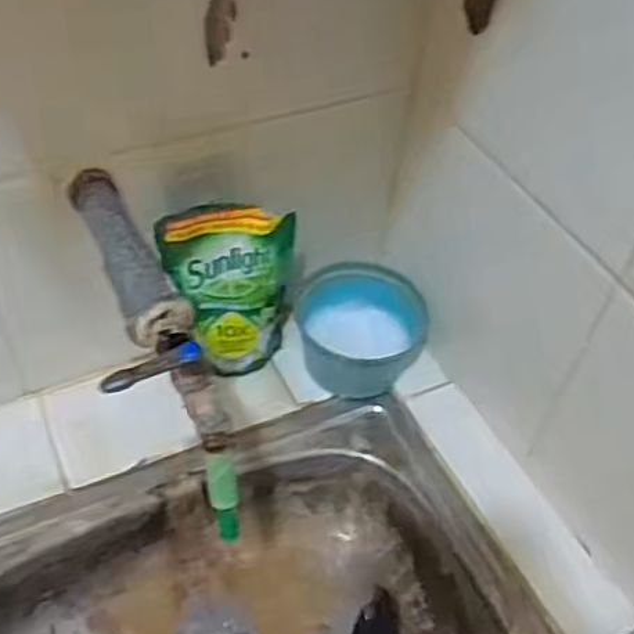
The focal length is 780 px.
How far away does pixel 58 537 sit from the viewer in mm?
596

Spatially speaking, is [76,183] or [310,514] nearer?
[76,183]

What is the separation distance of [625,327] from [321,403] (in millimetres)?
259

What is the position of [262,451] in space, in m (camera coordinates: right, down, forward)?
(-0.046, 0.113, 0.656)

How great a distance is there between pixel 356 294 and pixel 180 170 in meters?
0.233

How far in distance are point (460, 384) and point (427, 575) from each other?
0.170 meters

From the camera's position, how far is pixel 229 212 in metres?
0.577

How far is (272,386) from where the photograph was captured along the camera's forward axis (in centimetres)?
68.4

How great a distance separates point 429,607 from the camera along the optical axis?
2.175 feet

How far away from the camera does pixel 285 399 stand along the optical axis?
2.212ft

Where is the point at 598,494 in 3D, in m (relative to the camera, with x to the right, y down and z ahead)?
(0.228, 0.144, 0.629)

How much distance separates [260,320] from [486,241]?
206 millimetres

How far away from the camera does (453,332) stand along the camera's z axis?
2.344ft

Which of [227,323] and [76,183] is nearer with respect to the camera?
[76,183]

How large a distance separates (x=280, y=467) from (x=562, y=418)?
0.789 feet

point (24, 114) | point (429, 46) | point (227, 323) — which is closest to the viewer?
point (24, 114)

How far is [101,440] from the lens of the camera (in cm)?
62.2

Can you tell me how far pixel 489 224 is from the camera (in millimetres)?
668

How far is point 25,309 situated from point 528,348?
409 millimetres

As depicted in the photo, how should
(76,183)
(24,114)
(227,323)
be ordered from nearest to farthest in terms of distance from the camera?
(24,114)
(76,183)
(227,323)

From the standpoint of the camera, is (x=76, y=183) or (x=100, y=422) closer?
(x=76, y=183)

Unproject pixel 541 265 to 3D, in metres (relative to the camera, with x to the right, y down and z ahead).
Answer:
(0.186, -0.043, 0.646)

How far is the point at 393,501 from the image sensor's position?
67.8 centimetres
